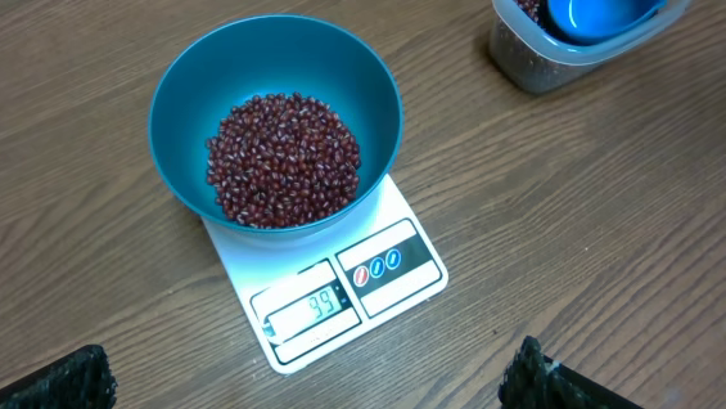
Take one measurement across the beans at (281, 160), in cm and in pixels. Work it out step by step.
Actual size ≈ 11.9 cm
Endpoints: (208, 160), (360, 160)
Apparent size = 360 - 208 = 152 px
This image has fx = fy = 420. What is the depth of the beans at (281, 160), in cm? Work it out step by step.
Distance from the camera = focal length · actual size / apparent size = 420 · 11.9 / 152 = 32.9 cm
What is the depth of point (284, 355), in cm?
30.6
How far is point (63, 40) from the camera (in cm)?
43.5
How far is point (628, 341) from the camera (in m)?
0.323
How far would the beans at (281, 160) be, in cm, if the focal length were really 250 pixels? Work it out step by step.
Distance from the camera = focal length · actual size / apparent size = 250 · 11.9 / 152 = 19.6 cm
